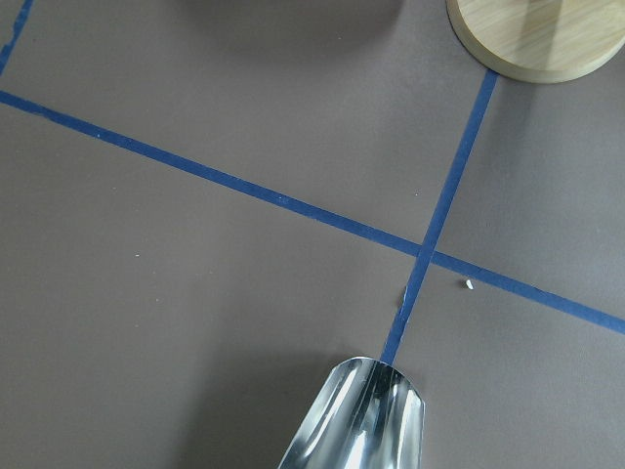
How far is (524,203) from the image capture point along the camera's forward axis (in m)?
0.350

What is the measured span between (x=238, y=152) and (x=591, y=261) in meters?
0.287

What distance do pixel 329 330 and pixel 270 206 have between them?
109mm

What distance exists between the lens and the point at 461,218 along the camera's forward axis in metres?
0.352

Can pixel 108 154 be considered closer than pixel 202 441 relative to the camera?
No

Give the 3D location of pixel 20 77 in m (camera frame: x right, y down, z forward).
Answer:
(-0.255, -0.136, 0.392)

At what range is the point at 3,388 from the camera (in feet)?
1.183

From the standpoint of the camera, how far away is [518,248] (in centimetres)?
34.7

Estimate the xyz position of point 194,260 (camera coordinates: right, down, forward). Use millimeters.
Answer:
(-95, 22, 363)

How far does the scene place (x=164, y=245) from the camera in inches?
14.40

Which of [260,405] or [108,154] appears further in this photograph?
[108,154]

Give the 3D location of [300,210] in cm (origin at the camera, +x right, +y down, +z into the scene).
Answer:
(-1.1, -1.8, 36.2)

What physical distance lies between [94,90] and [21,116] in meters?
0.067

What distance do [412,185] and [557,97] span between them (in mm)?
135

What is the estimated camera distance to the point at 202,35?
0.385m

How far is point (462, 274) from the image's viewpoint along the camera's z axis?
34.7 cm

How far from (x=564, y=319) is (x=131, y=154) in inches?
14.44

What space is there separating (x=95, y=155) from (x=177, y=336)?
166 mm

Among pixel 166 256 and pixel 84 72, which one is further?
pixel 84 72

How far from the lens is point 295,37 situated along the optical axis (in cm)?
37.9

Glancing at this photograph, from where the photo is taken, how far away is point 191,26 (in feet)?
1.269
